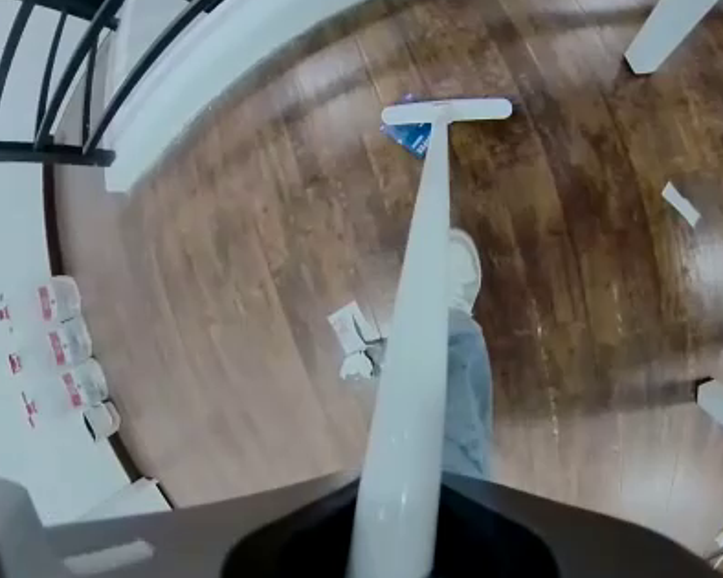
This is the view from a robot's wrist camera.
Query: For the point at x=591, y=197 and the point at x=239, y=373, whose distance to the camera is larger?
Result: point at x=239, y=373
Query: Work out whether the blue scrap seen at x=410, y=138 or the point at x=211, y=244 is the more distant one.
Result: point at x=211, y=244
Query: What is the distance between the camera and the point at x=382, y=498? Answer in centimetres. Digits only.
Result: 7.2
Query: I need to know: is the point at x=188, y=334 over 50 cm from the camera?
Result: Yes.
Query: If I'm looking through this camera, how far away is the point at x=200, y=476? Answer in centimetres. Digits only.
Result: 108.0
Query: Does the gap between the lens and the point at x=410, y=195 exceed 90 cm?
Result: No.
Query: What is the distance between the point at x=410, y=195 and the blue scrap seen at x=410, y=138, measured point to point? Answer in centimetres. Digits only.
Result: 11.2
